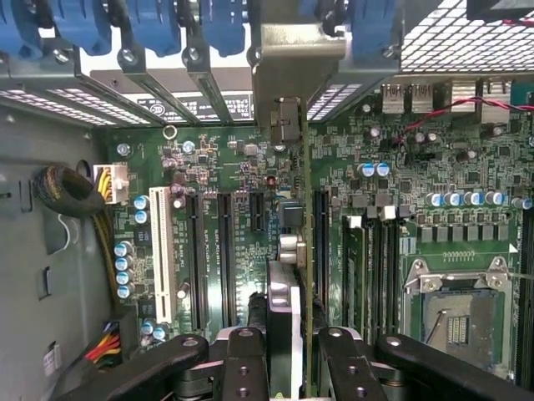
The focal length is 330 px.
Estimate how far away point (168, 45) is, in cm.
9.4
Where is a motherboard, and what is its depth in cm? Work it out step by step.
Position in the image: (418, 220)
Endpoints: (115, 225), (522, 246)
Span in the image = √((522 − 115)² + (246 − 225)²) = 408 px
True span ≈ 27.3 cm
Depth = focal length × true span ÷ span in the image = 330 × 27.3 ÷ 408 = 22.1 cm
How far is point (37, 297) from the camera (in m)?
0.152
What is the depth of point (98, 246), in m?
0.207
